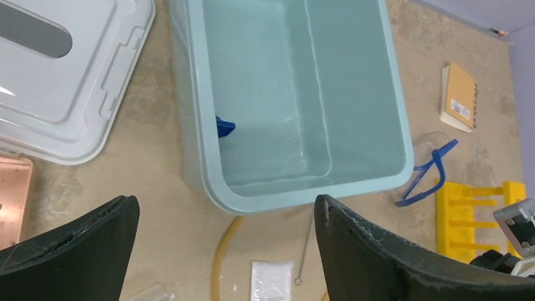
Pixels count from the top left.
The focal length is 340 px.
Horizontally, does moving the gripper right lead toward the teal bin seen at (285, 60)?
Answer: yes
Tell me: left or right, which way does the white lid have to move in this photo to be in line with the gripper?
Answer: right
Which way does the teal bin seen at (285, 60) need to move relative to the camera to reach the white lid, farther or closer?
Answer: closer
